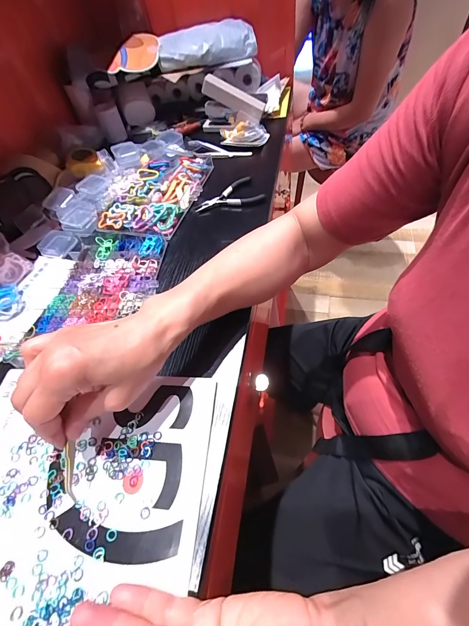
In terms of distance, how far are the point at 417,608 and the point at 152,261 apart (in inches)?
16.62

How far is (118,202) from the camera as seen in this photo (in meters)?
0.492

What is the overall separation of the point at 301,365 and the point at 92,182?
517 mm

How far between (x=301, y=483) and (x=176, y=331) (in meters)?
0.382

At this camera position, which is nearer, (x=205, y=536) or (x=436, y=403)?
(x=205, y=536)

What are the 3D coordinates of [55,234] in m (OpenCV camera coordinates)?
(-0.280, -0.123, 0.453)

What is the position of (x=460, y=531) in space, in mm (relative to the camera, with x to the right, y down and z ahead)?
(274, 263, 340)

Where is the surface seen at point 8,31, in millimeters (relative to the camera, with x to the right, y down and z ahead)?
(-379, -472, 485)

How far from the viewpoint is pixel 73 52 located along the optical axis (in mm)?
593

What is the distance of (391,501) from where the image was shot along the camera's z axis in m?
0.395

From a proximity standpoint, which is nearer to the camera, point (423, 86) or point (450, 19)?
point (423, 86)

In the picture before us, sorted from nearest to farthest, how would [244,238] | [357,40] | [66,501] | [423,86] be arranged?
[423,86] < [66,501] < [244,238] < [357,40]

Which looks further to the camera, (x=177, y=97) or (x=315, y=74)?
(x=315, y=74)

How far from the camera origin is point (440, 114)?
20.9 centimetres

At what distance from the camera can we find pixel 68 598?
213mm

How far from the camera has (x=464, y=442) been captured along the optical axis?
230mm

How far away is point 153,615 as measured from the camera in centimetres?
19.0

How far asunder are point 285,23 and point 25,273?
2.937ft

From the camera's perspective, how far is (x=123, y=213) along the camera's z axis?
1.534ft

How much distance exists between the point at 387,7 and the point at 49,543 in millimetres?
1137

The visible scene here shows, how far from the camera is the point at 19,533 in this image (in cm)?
24.2

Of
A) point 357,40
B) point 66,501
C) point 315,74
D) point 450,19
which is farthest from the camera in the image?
point 450,19

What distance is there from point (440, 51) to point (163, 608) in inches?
81.99
